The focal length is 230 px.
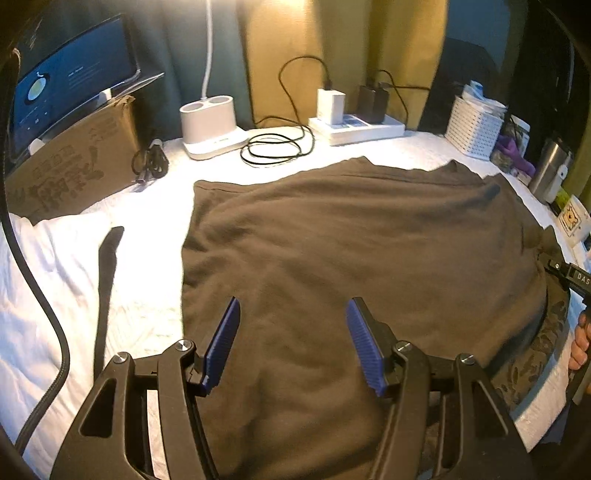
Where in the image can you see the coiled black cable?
[275, 147]

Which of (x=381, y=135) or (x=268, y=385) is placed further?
(x=381, y=135)

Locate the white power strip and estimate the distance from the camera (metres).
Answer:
(360,127), 0.340 metres

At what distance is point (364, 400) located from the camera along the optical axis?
0.11 metres

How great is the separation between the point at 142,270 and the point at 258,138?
27.7 centimetres

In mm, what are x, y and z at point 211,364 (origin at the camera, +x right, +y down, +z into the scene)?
(-30, 43, 69)

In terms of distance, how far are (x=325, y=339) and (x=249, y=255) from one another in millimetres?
90

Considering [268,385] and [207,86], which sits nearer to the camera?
[268,385]

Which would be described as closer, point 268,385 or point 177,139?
point 268,385

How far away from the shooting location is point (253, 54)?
0.27 metres

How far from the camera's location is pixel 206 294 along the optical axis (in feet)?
0.55

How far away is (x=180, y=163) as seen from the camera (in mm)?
305

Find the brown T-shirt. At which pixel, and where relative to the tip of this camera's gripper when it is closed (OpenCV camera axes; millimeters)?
(351, 251), offset (51, -29, 66)

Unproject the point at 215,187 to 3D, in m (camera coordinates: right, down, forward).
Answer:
(-0.089, -0.064, 0.240)

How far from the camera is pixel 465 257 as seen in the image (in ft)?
0.65

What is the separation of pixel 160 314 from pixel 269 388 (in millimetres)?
109

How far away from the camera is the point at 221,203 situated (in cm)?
22.2

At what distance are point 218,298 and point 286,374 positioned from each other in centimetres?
7.6

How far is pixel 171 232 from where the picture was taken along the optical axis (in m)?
0.22

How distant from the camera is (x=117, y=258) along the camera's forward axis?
190mm
